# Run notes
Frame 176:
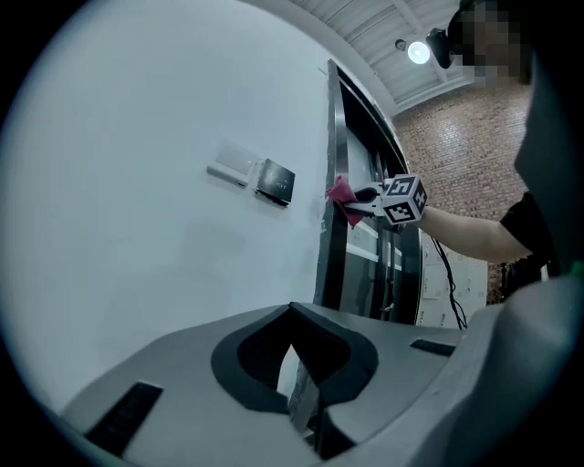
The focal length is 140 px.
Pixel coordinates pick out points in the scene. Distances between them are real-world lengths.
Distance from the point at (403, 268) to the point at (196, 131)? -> 220.9 cm
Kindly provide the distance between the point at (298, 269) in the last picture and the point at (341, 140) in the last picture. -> 49.9 cm
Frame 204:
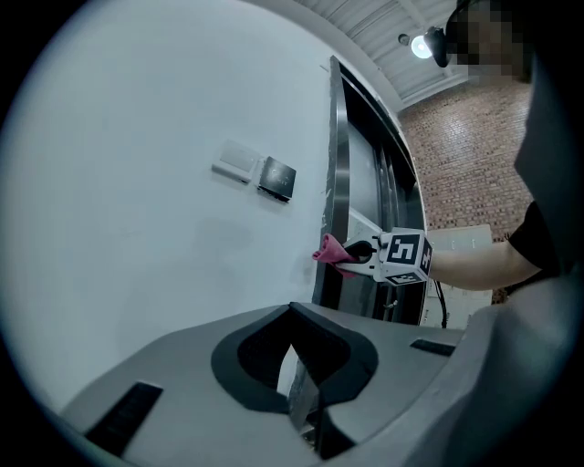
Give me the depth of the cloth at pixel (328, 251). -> 28.9 cm
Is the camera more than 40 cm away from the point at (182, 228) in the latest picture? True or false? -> false
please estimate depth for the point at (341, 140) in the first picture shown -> 46.3 cm
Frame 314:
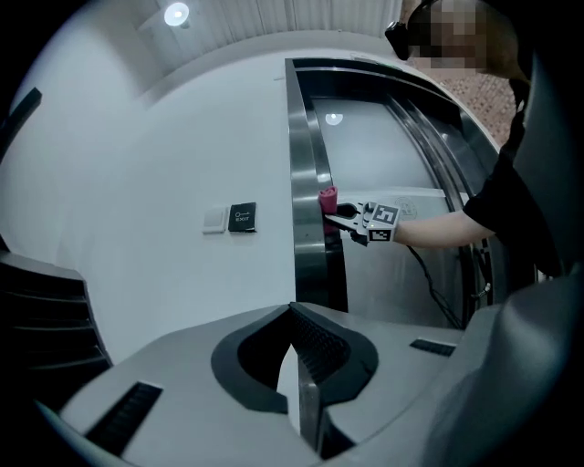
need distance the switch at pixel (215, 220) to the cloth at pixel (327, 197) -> 35.1 cm
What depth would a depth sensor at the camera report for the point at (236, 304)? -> 33.7 cm
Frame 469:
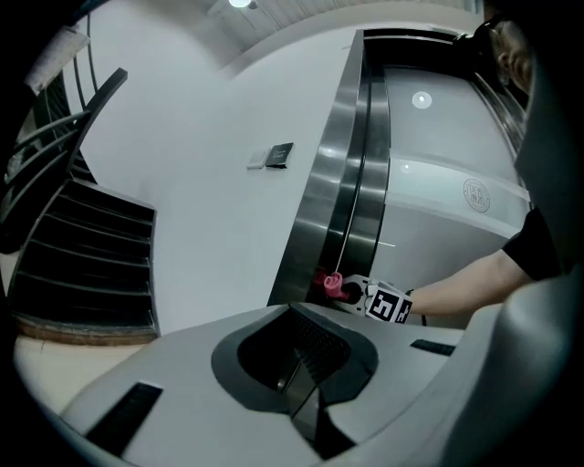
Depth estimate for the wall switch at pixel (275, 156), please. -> 43.6 cm
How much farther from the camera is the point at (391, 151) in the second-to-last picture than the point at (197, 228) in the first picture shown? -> 45.5 cm
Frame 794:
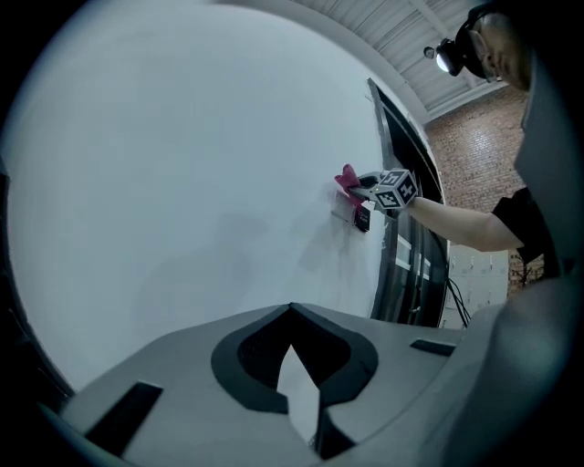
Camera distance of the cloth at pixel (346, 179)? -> 39.4 cm
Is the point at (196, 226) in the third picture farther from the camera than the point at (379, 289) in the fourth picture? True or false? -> true
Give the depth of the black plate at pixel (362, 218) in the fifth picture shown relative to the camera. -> 47.2 cm
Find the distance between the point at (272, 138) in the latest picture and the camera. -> 37.0 cm
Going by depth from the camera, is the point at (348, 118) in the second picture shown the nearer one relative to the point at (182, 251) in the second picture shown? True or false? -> false
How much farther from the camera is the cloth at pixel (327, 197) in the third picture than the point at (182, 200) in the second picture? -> 12.3 cm
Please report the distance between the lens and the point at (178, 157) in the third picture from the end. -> 58.0 cm
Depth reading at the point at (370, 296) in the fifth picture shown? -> 45.3 cm
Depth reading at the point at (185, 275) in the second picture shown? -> 20.0 cm
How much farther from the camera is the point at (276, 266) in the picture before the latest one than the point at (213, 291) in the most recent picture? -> 6.9 cm
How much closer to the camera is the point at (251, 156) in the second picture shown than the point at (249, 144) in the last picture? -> 4.9 cm
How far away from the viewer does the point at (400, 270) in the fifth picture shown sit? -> 92.7 cm
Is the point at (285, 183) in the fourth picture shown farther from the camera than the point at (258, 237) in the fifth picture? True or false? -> true
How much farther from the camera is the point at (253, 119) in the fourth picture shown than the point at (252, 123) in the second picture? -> 32.6 cm
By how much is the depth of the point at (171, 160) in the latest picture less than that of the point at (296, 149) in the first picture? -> 12.0 cm
